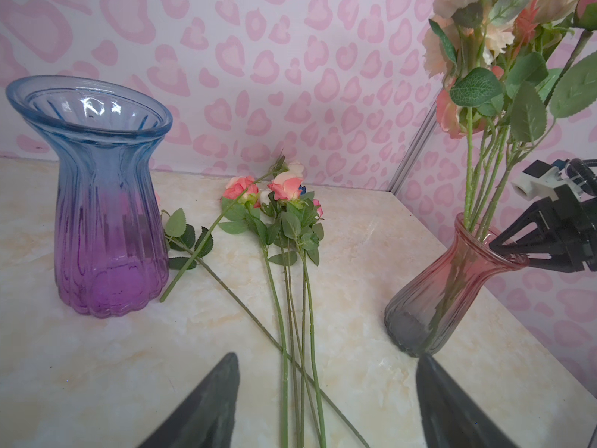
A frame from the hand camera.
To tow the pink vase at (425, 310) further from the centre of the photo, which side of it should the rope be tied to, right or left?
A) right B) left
A) right
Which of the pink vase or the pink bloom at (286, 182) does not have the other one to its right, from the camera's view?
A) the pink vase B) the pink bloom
A) the pink vase
